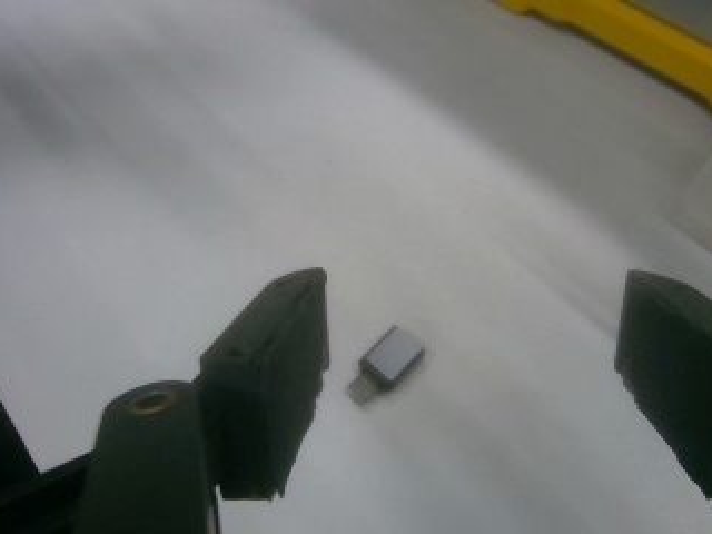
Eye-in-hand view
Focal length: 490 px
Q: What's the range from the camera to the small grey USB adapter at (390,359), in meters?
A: 0.165 m
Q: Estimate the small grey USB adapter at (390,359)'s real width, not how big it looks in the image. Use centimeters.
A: 1.4 cm
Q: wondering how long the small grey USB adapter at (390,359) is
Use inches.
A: 1.2 in
